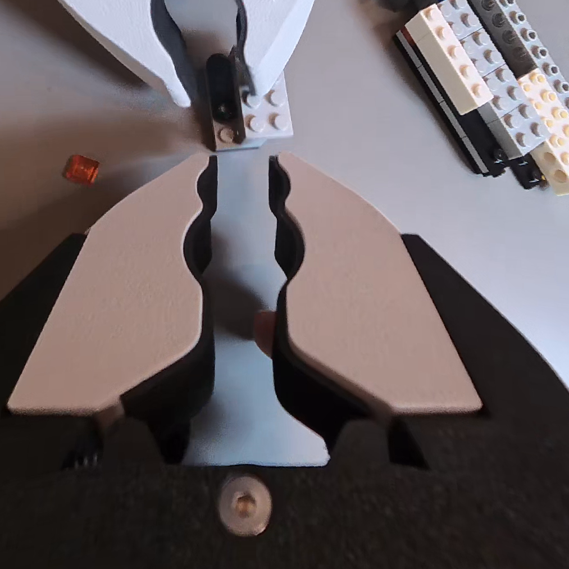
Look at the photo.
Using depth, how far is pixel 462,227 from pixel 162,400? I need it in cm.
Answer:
14.3cm
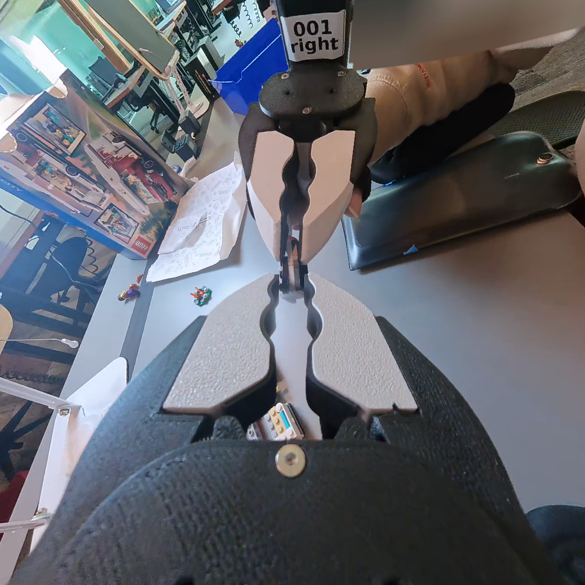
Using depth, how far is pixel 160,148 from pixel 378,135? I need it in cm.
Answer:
413.1cm
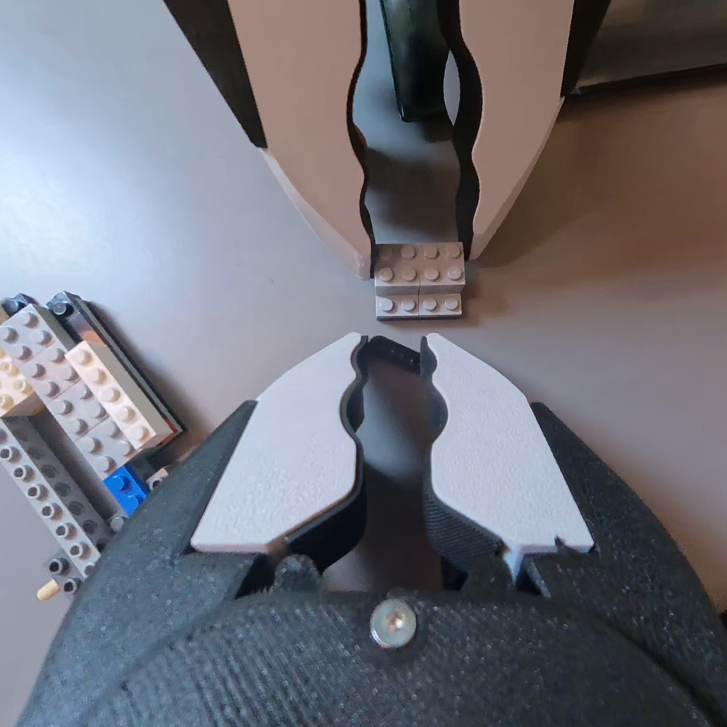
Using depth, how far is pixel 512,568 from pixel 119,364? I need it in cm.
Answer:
14.1cm
